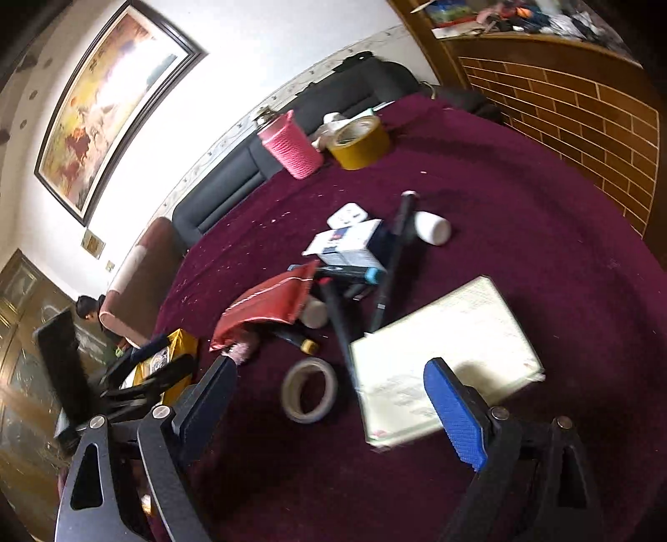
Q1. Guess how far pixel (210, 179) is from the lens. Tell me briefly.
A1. Along the camera's viewing axis, pixel (210, 179) is 143.8 cm out.

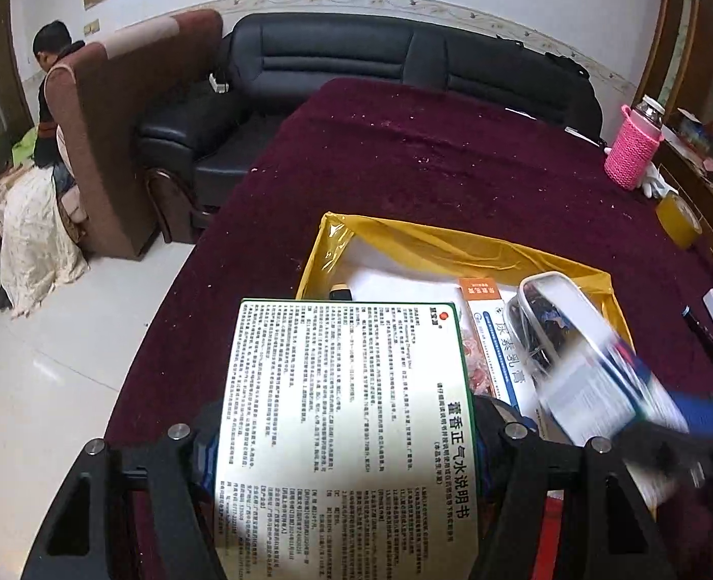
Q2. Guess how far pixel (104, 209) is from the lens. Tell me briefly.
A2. Along the camera's viewing axis, pixel (104, 209) is 88.2 cm out.

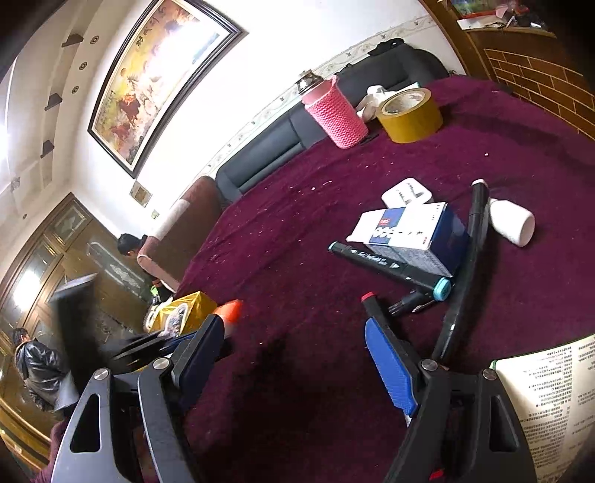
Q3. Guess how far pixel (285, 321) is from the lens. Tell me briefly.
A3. Along the camera's viewing axis, pixel (285, 321) is 23.7 cm out.

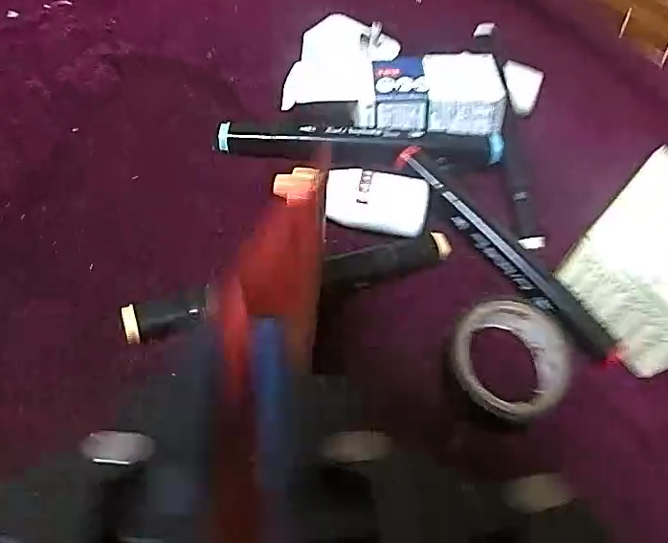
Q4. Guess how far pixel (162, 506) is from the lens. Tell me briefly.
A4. Along the camera's viewing axis, pixel (162, 506) is 7.3 cm out.

